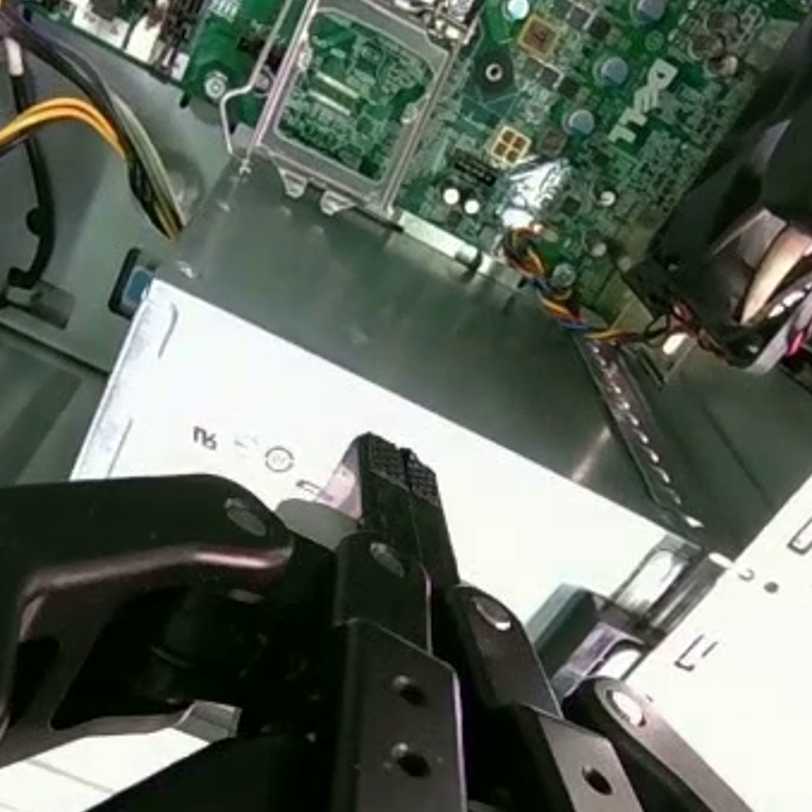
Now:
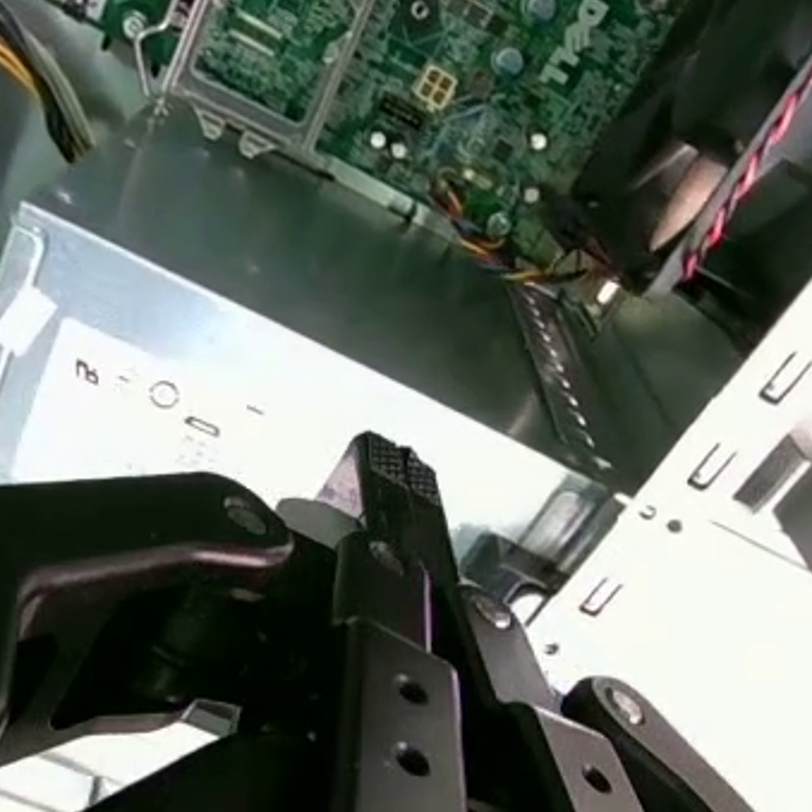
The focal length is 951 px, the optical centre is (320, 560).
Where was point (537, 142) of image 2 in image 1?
[607, 199]
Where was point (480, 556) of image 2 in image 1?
[574, 613]
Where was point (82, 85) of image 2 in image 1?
[161, 141]
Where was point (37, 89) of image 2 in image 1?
[121, 147]
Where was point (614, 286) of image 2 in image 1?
[682, 339]
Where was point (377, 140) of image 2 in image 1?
[450, 196]
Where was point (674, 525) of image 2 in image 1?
[771, 587]
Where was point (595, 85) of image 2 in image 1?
[662, 144]
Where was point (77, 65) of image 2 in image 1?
[156, 122]
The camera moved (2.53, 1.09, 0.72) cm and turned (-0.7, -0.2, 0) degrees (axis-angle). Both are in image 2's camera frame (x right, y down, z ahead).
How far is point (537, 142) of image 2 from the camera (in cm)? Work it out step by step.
Match in image 1: (607, 199)
Lens distortion: small
With the camera's turn undone = (607, 199) rotated by (0.7, 0.2, 0) degrees = (612, 185)
Disparity in x = 612 - 537 = 75 px
Pixels from centre = 612 - 320 = 292 px
Depth = (focal length * move right - pixels from centre * move ahead) / disparity = (951 * 2.53 - 292 * 0.72) / 75 = (2406.03 - 210.24) / 75 = 2195.79 / 75 = 29.3 cm
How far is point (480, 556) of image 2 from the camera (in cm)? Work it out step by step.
Match in image 1: (574, 613)
Lens distortion: small
With the camera's turn undone = (574, 613) rotated by (0.7, 0.2, 0) degrees = (577, 601)
Disparity in x = 577 - 480 = 97 px
Pixels from centre = 577 - 320 = 257 px
Depth = (focal length * move right - pixels from centre * move ahead) / disparity = (951 * 2.53 - 257 * 0.72) / 97 = (2406.03 - 185.04) / 97 = 2220.99 / 97 = 22.9 cm
